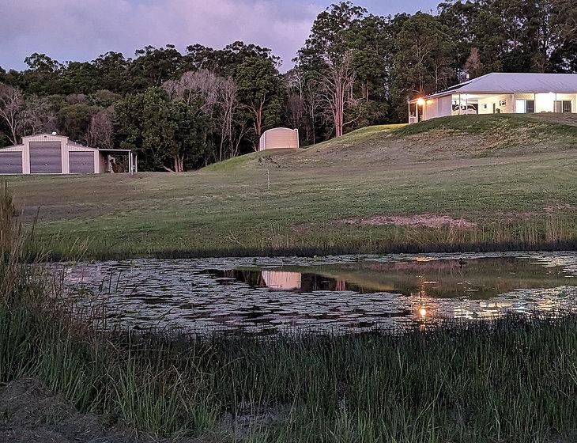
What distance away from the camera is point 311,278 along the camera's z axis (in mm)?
16266

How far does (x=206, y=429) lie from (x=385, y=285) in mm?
9660

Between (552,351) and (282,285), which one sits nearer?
(552,351)

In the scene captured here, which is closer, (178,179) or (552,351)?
(552,351)

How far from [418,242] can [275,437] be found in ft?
52.4

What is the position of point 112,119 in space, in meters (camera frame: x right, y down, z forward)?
(-16.09, -9.36, 76.88)

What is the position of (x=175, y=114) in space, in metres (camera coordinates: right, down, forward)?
(-9.63, -9.15, 71.81)

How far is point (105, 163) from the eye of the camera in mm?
70125

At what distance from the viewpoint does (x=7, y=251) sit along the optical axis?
8094 millimetres

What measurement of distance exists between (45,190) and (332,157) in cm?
2040

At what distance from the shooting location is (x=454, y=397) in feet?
21.9

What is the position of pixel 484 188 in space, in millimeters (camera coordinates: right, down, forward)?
(7487, -1250, 32031)

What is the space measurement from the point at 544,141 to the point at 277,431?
156 feet

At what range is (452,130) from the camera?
58031mm

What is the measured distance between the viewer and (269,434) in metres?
5.80

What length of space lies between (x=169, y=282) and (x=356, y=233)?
9.10 meters

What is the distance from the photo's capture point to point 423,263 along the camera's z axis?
60.3 ft

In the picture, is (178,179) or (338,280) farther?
(178,179)

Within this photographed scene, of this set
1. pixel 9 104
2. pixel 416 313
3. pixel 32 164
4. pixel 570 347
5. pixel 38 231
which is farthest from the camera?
pixel 9 104

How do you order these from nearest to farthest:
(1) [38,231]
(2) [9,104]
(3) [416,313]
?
(3) [416,313]
(1) [38,231]
(2) [9,104]

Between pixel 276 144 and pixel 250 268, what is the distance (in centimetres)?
5547

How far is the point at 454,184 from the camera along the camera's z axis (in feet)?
111

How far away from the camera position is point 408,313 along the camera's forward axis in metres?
11.7
